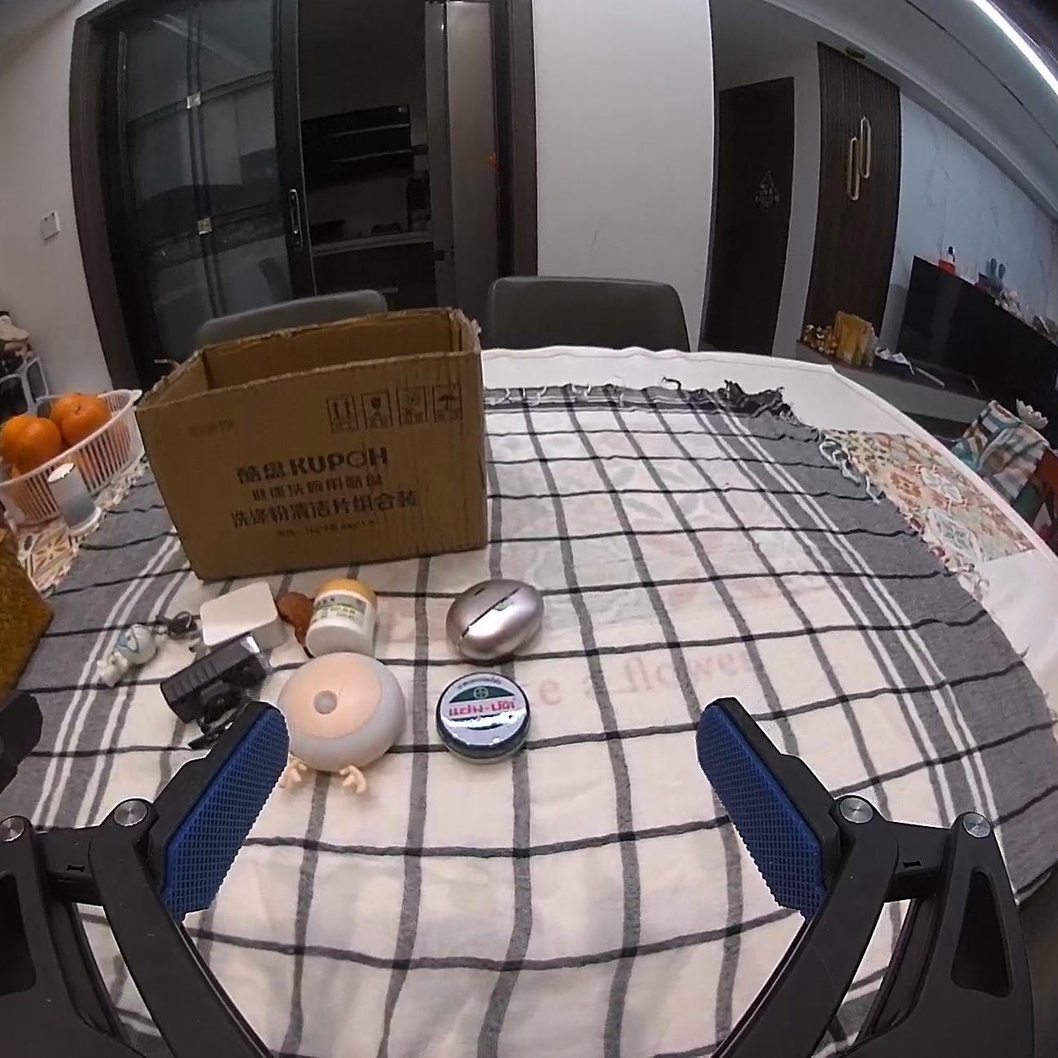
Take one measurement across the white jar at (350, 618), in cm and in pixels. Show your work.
Actual size ≈ 4.0 cm
Edge pixels: (310, 618), (378, 618)
Apparent size = 378 - 310 = 68 px
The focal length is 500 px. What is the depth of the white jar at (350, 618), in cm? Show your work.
Distance from the camera = focal length * actual size / apparent size = 500 * 4.0 / 68 = 29.4 cm
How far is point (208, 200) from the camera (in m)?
1.136
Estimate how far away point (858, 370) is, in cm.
195.2
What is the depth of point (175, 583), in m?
0.351
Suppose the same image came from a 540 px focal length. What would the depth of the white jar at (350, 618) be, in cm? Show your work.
Distance from the camera = focal length * actual size / apparent size = 540 * 4.0 / 68 = 31.8 cm
